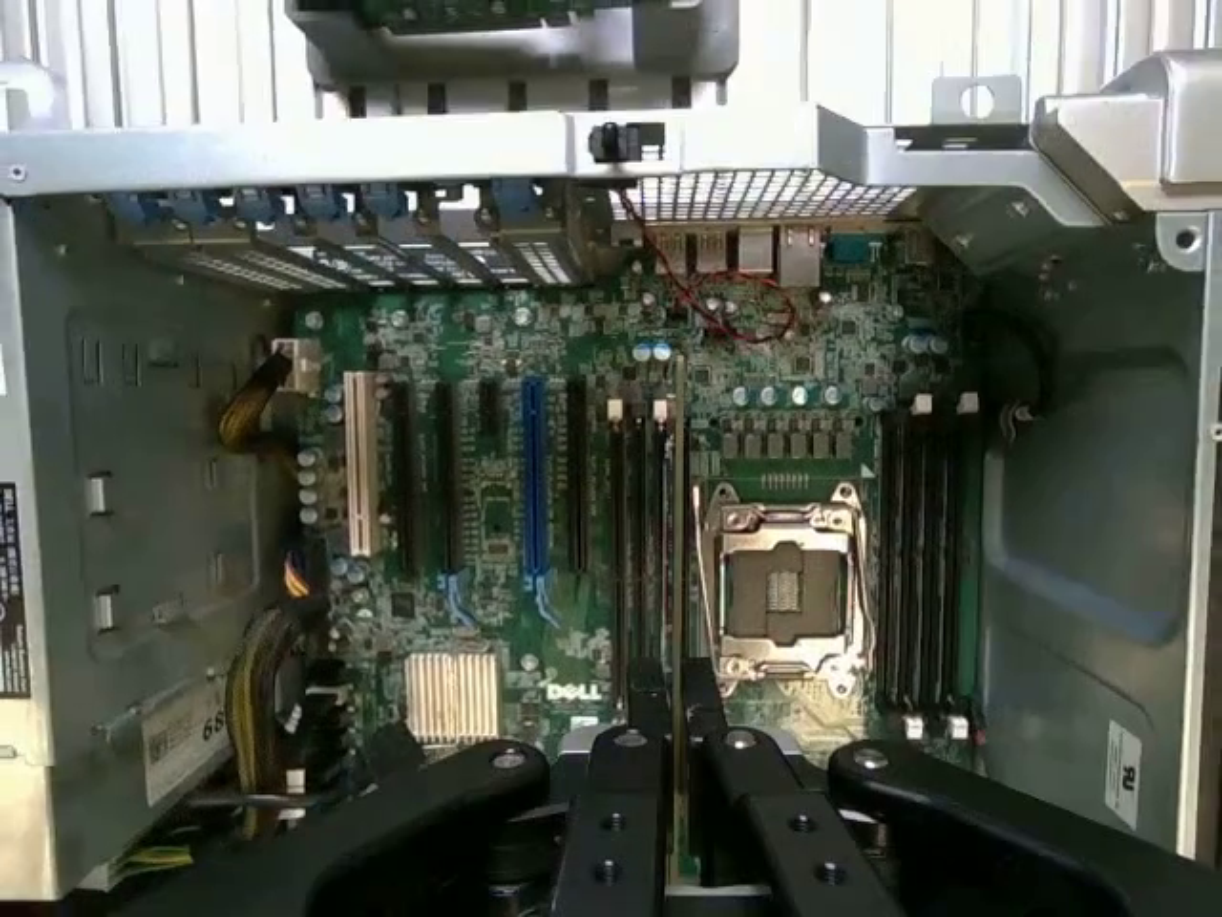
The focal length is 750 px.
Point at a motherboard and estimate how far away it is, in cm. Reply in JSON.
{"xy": [558, 482], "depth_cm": 35.4}
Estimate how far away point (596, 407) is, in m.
0.351
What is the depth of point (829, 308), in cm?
34.2
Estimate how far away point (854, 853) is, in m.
0.078
